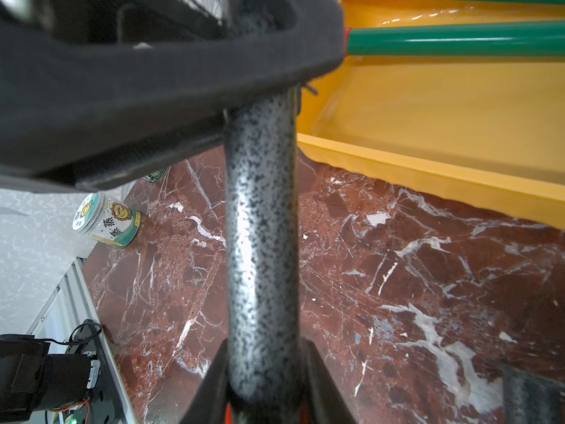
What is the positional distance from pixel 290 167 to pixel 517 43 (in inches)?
10.27

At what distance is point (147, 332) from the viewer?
1.108 feet

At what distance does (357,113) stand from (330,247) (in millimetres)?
162

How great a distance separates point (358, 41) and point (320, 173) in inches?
5.22

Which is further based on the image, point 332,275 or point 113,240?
point 113,240

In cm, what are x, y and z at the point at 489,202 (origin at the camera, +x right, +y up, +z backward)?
(14.9, 0.6, -18.3)

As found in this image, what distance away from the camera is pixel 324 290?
0.799 ft

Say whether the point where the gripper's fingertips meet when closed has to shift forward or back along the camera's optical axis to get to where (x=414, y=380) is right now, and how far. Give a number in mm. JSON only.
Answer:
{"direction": "forward", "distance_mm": 92}

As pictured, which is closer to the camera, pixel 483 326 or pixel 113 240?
pixel 483 326

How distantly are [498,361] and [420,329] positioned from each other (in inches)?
1.77

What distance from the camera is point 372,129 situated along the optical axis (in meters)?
0.29

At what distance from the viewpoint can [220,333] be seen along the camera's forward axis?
27.8 cm

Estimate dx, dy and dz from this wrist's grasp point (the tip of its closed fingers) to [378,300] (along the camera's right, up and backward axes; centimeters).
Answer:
(9.1, -2.3, -12.4)

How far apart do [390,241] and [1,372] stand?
0.45 meters

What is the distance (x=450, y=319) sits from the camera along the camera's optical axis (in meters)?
0.19

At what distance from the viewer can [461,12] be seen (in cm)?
27.8

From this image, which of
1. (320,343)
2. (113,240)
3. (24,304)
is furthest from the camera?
(24,304)

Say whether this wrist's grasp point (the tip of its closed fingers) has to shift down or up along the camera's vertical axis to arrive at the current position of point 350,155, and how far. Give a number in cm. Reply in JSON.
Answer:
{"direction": "up", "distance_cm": 9.6}

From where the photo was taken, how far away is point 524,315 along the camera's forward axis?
175 mm

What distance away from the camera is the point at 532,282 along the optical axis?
0.18m

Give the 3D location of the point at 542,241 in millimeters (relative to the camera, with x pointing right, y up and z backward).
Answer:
(187, -20, -187)

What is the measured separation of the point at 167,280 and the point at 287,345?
357 mm

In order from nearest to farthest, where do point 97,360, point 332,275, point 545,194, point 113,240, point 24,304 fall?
point 545,194, point 332,275, point 97,360, point 113,240, point 24,304

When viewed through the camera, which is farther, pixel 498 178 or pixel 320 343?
pixel 320 343

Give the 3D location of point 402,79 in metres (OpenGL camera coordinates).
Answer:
(0.141, 0.146, -0.293)

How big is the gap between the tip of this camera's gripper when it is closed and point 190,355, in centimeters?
24.9

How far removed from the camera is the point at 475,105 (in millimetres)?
242
